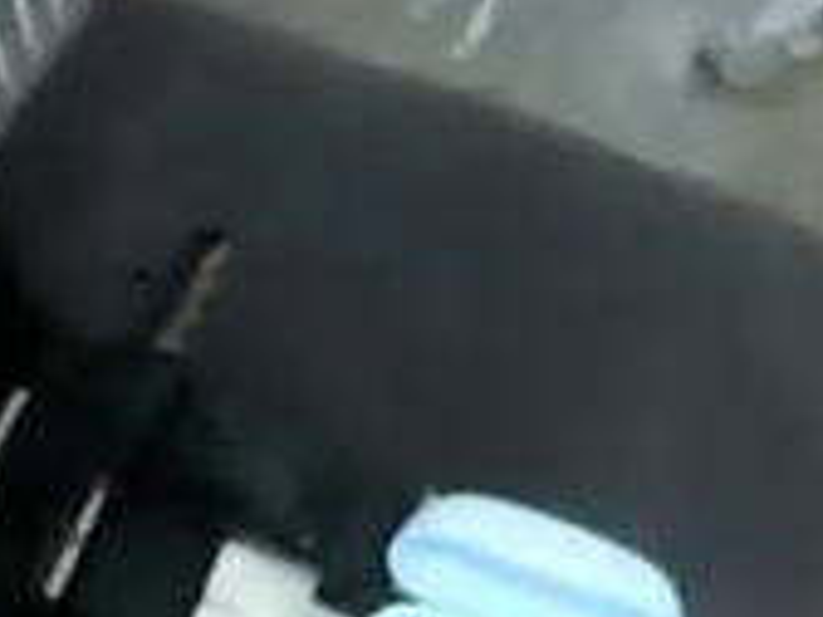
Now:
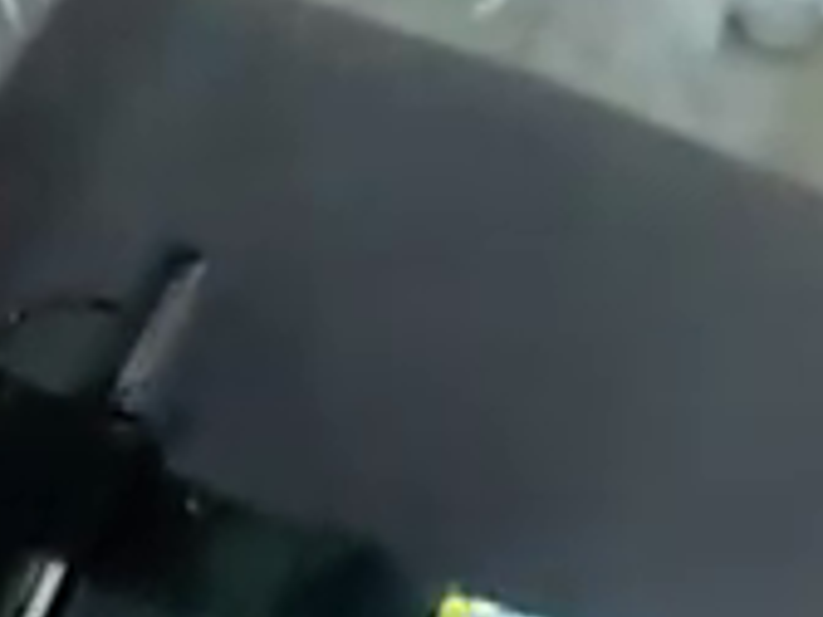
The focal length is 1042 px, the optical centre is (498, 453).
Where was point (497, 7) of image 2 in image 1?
[474, 48]
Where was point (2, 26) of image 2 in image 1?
[22, 57]
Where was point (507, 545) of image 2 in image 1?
hidden
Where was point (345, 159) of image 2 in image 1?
[335, 181]
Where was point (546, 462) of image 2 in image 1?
[515, 450]
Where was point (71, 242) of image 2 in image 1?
[87, 254]
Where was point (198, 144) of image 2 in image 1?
[203, 167]
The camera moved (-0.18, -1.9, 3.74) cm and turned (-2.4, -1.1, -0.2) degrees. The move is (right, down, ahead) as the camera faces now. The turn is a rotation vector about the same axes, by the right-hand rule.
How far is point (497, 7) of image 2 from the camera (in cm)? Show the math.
In image 1: (474, 48)
Lens distortion: too large to triangulate
Depth ≈ 119.9 cm
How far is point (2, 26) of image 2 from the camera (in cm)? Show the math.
In image 1: (22, 57)
Lens distortion: too large to triangulate
Depth ≈ 32.7 cm
